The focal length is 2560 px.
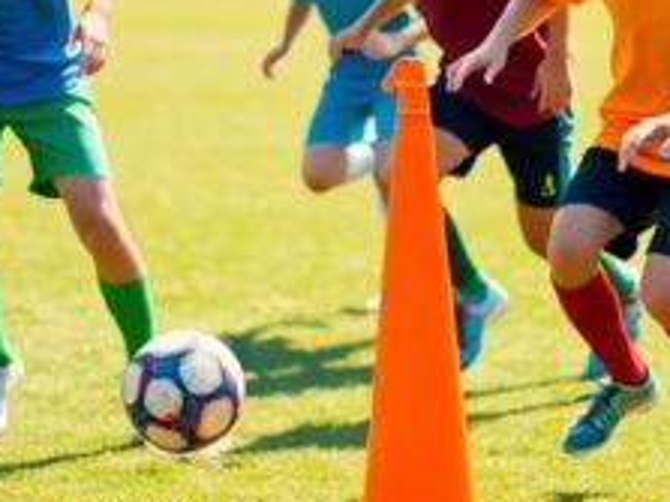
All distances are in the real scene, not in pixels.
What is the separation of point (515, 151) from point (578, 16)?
73.3 ft

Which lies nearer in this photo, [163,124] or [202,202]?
[202,202]

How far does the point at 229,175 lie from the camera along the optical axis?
13816 mm

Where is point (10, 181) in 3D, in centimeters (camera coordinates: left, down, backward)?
(171, -37, -1361)

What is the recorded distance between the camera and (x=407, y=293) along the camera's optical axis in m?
5.35

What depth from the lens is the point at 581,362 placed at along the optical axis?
8.23 meters

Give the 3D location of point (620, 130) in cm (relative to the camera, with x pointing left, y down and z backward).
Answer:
(-71, -30, -633)

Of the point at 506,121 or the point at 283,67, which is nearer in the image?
the point at 506,121

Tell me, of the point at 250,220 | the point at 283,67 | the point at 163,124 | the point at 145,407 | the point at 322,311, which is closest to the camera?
the point at 145,407

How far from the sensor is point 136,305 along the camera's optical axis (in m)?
7.31

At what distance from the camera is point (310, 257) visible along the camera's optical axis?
10.8 m

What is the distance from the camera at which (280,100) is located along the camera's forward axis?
1897 centimetres

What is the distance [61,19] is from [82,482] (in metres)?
1.47

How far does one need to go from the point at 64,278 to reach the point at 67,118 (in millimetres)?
2962

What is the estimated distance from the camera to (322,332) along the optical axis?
887 centimetres

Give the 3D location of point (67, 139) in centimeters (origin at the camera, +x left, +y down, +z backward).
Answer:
(74, -31, -714)

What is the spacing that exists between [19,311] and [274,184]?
4.32 metres

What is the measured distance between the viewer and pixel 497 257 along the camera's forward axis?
10782 mm

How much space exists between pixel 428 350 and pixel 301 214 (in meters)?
6.92

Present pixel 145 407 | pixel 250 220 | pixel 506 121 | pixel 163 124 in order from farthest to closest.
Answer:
pixel 163 124
pixel 250 220
pixel 506 121
pixel 145 407

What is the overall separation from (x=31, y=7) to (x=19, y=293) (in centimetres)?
268

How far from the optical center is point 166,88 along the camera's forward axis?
1975cm
